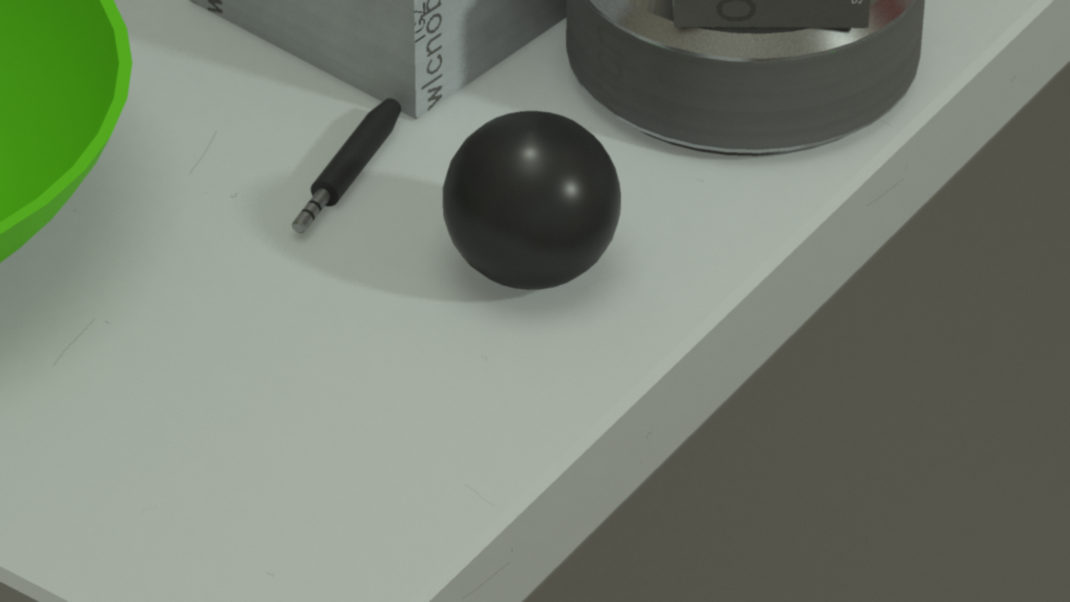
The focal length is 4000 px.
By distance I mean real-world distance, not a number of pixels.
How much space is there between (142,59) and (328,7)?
5.1 centimetres

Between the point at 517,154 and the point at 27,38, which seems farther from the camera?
the point at 27,38

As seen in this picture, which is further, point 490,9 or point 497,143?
point 490,9

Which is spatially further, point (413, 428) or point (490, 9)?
point (490, 9)

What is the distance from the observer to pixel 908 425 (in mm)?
2211

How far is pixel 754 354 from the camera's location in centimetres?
91.3

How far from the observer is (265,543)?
2.724ft

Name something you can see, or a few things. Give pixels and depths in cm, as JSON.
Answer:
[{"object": "ball", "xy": [532, 200], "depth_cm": 86.8}]

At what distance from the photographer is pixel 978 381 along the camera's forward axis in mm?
2241

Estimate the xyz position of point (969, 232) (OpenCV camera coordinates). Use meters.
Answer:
(0.255, -0.040, 2.345)

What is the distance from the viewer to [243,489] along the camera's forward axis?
0.843 meters

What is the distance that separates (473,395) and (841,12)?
0.127m

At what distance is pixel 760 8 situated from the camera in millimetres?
909

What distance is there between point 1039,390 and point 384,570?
1.446 metres

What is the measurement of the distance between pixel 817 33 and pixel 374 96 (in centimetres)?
10.9

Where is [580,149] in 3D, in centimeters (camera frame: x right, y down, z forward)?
(1.0, -3.3, 87.5)

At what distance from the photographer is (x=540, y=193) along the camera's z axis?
2.849 ft

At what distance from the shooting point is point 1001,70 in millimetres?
976
